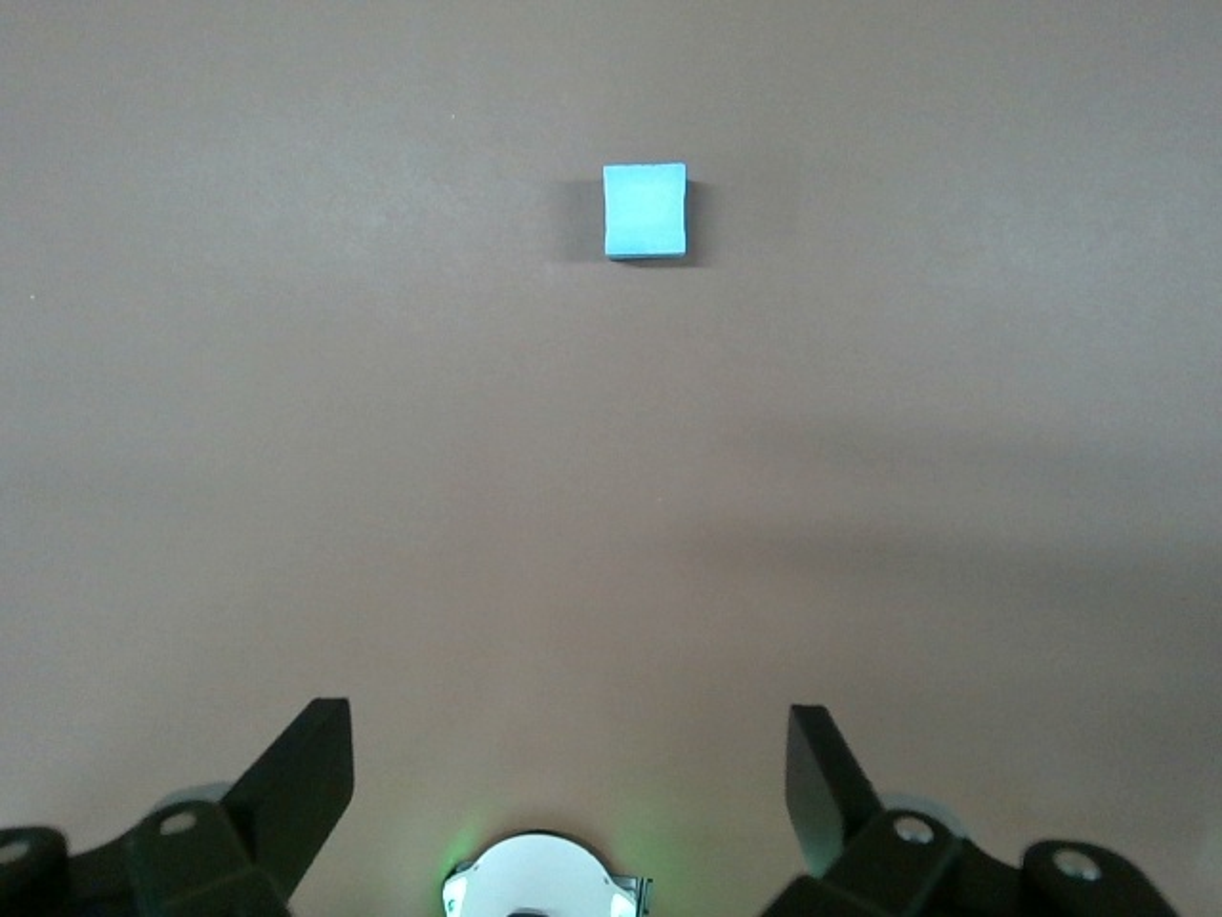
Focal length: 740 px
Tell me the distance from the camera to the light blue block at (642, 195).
52.6 centimetres.
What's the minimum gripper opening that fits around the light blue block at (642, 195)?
5.6 centimetres.
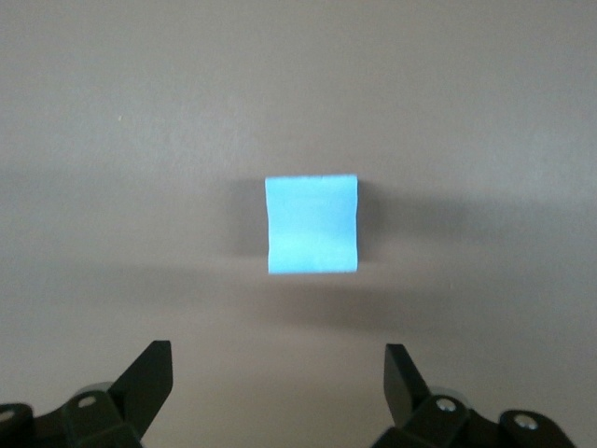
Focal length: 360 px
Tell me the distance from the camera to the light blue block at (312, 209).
22.6 centimetres.
